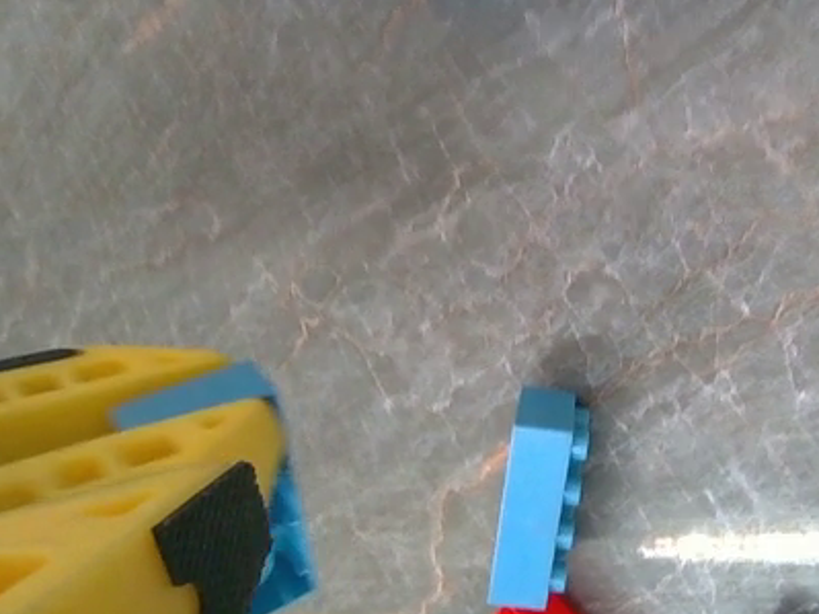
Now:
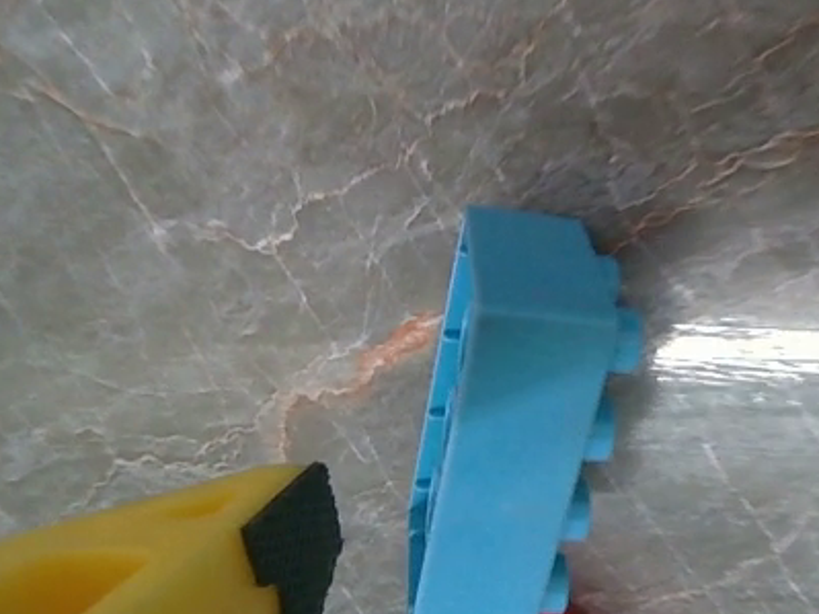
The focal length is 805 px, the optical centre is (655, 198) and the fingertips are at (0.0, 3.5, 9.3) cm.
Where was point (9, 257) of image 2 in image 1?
[316, 418]
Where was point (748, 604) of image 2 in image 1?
[669, 604]
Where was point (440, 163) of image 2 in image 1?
[514, 366]
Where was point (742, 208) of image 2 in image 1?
[642, 385]
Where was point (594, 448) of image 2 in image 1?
[572, 496]
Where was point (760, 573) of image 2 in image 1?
[673, 584]
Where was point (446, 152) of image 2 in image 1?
[517, 361]
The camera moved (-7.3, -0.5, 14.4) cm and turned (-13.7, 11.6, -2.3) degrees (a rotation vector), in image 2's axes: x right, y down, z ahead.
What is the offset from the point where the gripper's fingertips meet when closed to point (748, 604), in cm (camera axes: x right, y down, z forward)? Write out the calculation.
Match in image 1: (669, 604)
Lens distortion: small
Without the rotation = (669, 604) rotated by (13.7, -11.6, 2.3) degrees = (498, 386)
Parallax in x = 498 - 748 = -250 px
Pixels from centre = 498 - 655 = -157 px
Depth = (focal length * move right - pixels from centre * move ahead) / parallax = (805 * (-7.3) - (-157) * 14.4) / (-250) = (-5876.5 - (-2260.8)) / (-250) = -3615.7 / (-250) = 14.5 cm
Right of the camera = (x - centre x) * depth / focal length = (748 - 655) * 14.5 / 805 = 1.7 cm
Down from the camera = (y - centre y) * depth / focal length = (604 - 198) * 14.5 / 805 = 7.3 cm
Offset = (right, down, depth) - fingertips = (1.7, 7.3, 14.5) - (0.0, 3.5, 9.3) = (1.7, 3.8, 5.2) cm
If I closed now, would that point be between the fingertips? no
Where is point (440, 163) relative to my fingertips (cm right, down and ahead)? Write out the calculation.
Match in image 1: (514, 366)
Lens distortion: small
Without the rotation = (514, 366) rotated by (13.7, -11.6, 2.3) degrees = (338, 165)
Parallax in x = 338 - 440 = -102 px
Pixels from centre = 338 - 655 = -317 px
Depth = (focal length * move right - pixels from centre * move ahead) / parallax = (805 * (-7.3) - (-317) * 14.4) / (-102) = (-5876.5 - (-4564.8)) / (-102) = -1311.7 / (-102) = 12.9 cm
Right of the camera = (x - centre x) * depth / focal length = (440 - 655) * 12.9 / 805 = -3.4 cm
Down from the camera = (y - centre y) * depth / focal length = (163 - 198) * 12.9 / 805 = -0.6 cm
Offset = (right, down, depth) - fingertips = (-3.4, -0.6, 12.9) - (0.0, 3.5, 9.3) = (-3.4, -4.1, 3.6) cm
If I closed now, would that point be between the fingertips? no
